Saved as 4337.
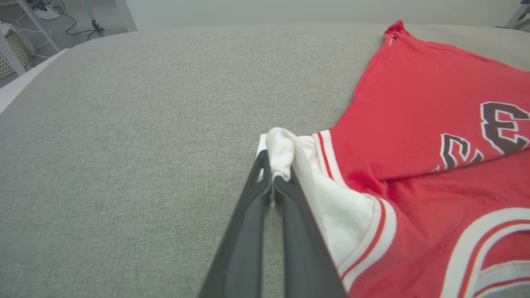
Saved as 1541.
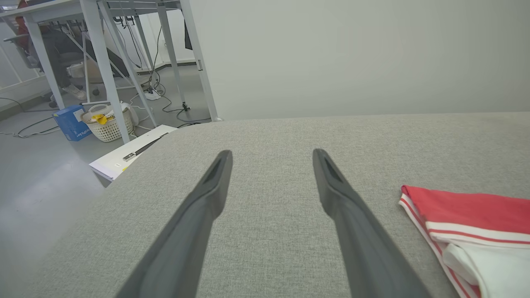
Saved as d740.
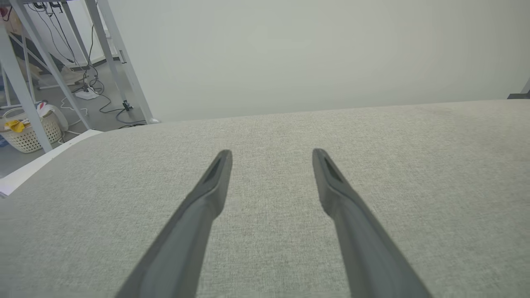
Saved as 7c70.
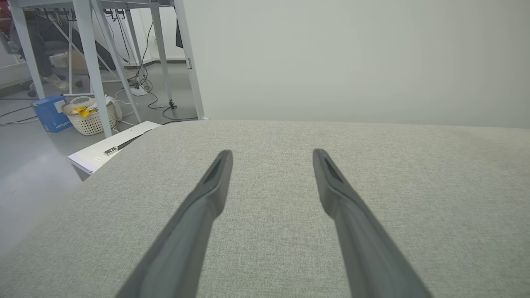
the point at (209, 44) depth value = 52.4 cm
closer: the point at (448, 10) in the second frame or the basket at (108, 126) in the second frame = the point at (448, 10) in the second frame
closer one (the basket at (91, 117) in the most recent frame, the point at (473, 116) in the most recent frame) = the point at (473, 116) in the most recent frame
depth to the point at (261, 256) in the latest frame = 19.5 cm
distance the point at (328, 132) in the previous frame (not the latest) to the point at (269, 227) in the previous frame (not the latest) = 17.4 cm
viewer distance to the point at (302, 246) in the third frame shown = 16.2 cm
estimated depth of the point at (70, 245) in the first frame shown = 13.7 cm
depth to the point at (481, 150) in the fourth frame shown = 31.9 cm
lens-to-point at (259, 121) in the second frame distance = 42.6 cm
